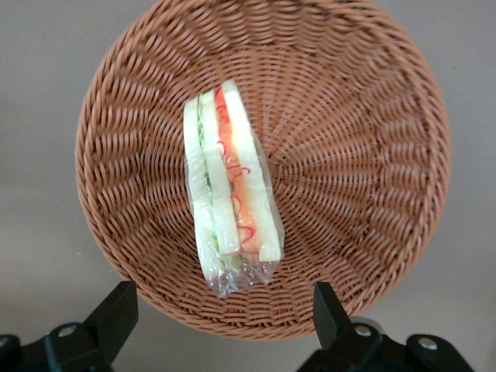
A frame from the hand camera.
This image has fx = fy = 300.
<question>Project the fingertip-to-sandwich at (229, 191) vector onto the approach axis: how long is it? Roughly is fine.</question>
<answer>Approximately 4 cm</answer>
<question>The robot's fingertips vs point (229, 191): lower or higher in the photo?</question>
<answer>Lower</answer>
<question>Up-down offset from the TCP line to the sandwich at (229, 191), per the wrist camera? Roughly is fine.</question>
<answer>Up: 5 cm</answer>
